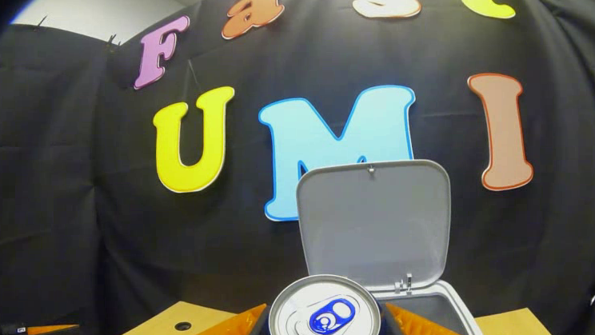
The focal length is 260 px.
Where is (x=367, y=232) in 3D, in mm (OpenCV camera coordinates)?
(86, 90, 296)

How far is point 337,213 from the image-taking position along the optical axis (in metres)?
0.301

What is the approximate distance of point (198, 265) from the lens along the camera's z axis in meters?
0.656

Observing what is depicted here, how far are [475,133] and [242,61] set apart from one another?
1.973ft

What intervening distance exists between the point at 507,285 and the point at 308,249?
0.559 meters

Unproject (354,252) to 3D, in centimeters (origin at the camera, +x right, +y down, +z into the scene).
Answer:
(7.2, 12.2, 30.3)

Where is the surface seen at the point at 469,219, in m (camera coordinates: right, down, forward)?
(0.369, 0.117, 0.447)

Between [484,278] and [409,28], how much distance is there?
719 millimetres

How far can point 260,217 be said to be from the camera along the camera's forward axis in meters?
0.583

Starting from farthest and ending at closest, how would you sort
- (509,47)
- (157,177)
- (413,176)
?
(157,177), (509,47), (413,176)

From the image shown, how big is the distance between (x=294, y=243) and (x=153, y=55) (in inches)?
34.60

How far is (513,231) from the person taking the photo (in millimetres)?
415

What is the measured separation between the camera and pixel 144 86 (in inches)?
29.39

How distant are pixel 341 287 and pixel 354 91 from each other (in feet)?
1.587

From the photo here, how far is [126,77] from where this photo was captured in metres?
0.786

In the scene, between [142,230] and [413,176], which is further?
[142,230]

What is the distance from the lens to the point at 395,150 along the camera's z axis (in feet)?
1.549

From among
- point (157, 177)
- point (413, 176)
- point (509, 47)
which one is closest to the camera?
point (413, 176)

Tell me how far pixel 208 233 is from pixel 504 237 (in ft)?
2.454

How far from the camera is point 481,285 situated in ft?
1.427

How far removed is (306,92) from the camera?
0.557 metres

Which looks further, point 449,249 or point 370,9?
point 370,9
